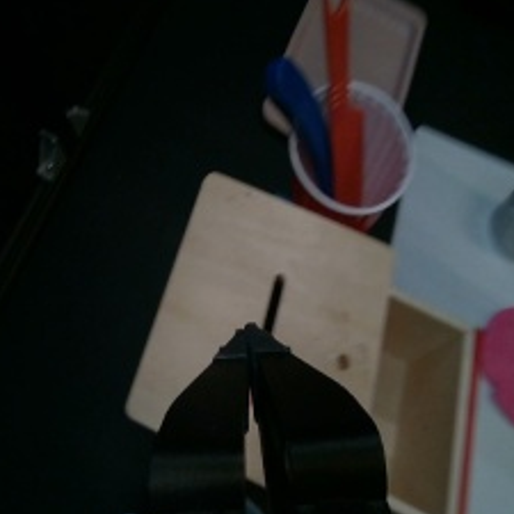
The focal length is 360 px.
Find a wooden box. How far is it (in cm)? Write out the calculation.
Location: (225, 247)
Edge pixels: (164, 293), (464, 403)
Span in the image = √((464 − 164)² + (403 − 293)²) = 320 px
Real span ≈ 22.2 cm
Distance = focal length × real span ÷ span in the image = 360 × 22.2 ÷ 320 = 25.0 cm
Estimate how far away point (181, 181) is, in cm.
40.4
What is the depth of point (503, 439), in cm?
32.8
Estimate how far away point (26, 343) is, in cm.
36.0
